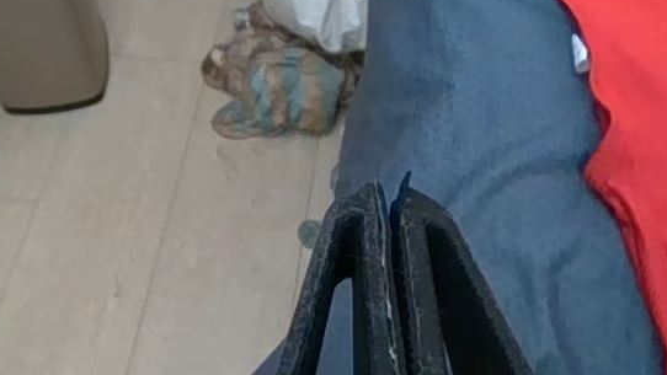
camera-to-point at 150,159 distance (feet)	4.6
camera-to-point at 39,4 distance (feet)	4.2
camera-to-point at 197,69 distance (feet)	5.0
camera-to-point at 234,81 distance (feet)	4.5
